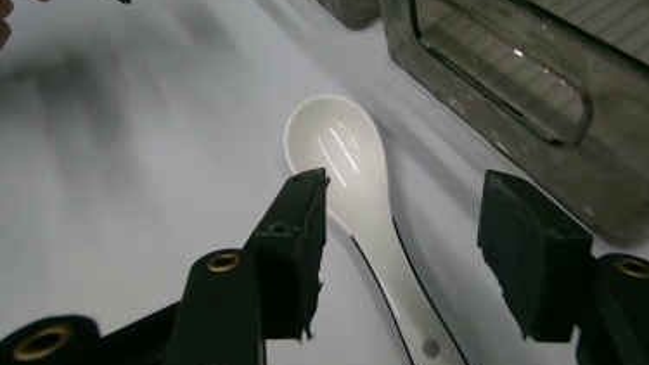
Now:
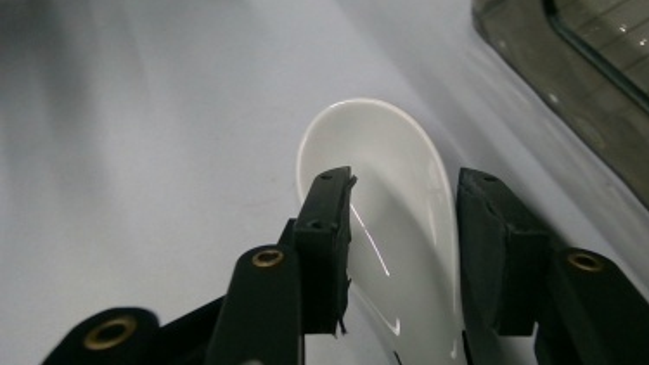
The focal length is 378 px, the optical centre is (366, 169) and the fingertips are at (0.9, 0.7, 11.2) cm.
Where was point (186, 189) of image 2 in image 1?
[200, 174]
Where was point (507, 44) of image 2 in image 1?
[409, 65]
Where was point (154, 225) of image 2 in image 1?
[179, 200]
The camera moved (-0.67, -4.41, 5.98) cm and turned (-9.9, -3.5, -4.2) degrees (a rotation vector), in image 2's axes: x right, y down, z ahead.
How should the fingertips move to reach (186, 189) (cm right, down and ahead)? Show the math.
In image 1: (200, 174)
Lens distortion: small
Without the rotation = (200, 174) rotated by (9.9, 3.5, 4.2) degrees = (227, 98)
Parallax in y = 98 - 189 = -91 px
Pixels from centre = 98 - 169 = -71 px
Depth = (focal length * move down - pixels from centre * move ahead) / parallax = (378 * (-4.41) - (-71) * 5.98) / (-91) = (-1666.98 - (-424.58)) / (-91) = -1242.4 / (-91) = 13.7 cm
Right of the camera = (x - centre x) * depth / focal length = (186 - 366) * 13.7 / 378 = -6.5 cm
Down from the camera = (y - centre y) * depth / focal length = (189 - 169) * 13.7 / 378 = 0.7 cm
From the fingertips = (right, down, depth) - fingertips = (-6.5, 0.7, 13.7) - (0.9, 0.7, 11.2) = (-7.4, 0.0, 2.5) cm
Would closing now pinch that exact spot? no
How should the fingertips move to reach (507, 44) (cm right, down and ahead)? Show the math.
In image 1: (409, 65)
Lens distortion: small
Without the rotation = (409, 65) rotated by (9.9, 3.5, 4.2) degrees = (447, -6)
Parallax in x = 447 - 507 = -60 px
Pixels from centre = 447 - 366 = 81 px
Depth = (focal length * move right - pixels from centre * move ahead) / parallax = (378 * (-0.67) - 81 * 5.98) / (-60) = (-253.26 - 484.38) / (-60) = -737.64 / (-60) = 12.3 cm
Right of the camera = (x - centre x) * depth / focal length = (507 - 366) * 12.3 / 378 = 4.6 cm
Down from the camera = (y - centre y) * depth / focal length = (44 - 169) * 12.3 / 378 = -4.1 cm
From the fingertips = (right, down, depth) - fingertips = (4.6, -4.1, 12.3) - (0.9, 0.7, 11.2) = (3.7, -4.8, 1.1) cm
Would closing now pinch that exact spot? no
